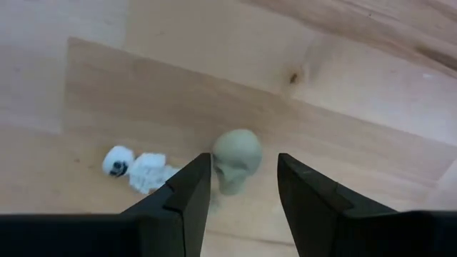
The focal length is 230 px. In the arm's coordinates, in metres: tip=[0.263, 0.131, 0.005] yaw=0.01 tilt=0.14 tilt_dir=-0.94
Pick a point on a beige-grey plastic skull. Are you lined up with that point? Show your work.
Beige-grey plastic skull: at (237, 160)
Going straight down, the gripper lands at: (247, 159)
Offset right in the picture ≈ -0.005 m
Offset up in the picture ≈ -0.001 m
Picture right, in the arm's axes = (cos(yaw), sin(yaw)) = (cos(0.01), sin(0.01)) = (1.000, 0.010)
Picture up, in the arm's axes = (-sin(yaw), cos(yaw)) = (-0.010, 1.000)
Move = offset right * picture right + offset up * picture up = -0.005 * (1.000, 0.010) + (-0.001) * (-0.010, 1.000) = (-0.005, -0.001) m
Target = tip + move = (0.263, 0.131) + (-0.005, -0.001) = (0.258, 0.130) m
Length of the move = sqrt((-0.005)^2 + (-0.001)^2) = 0.005 m
Lined up (within 0.02 m)? 0.005 < 0.02, so yes
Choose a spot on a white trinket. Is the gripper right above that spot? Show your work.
White trinket: at (139, 169)
Going straight down, the gripper lands at: (247, 159)
Offset right in the picture ≈ -0.050 m
Offset up in the picture ≈ 0.001 m
Picture right, in the arm's axes = (cos(yaw), sin(yaw)) = (cos(0.01), sin(0.01)) = (1.000, 0.010)
Picture up, in the arm's axes = (-sin(yaw), cos(yaw)) = (-0.010, 1.000)
Move = offset right * picture right + offset up * picture up = -0.050 * (1.000, 0.010) + 0.001 * (-0.010, 1.000) = (-0.050, 0.001) m
Target = tip + move = (0.263, 0.131) + (-0.050, 0.001) = (0.213, 0.132) m
Length of the move = sqrt((-0.050)^2 + 0.001^2) = 0.050 m
Lined up (within 0.02 m)? 0.050 >= 0.02, so no
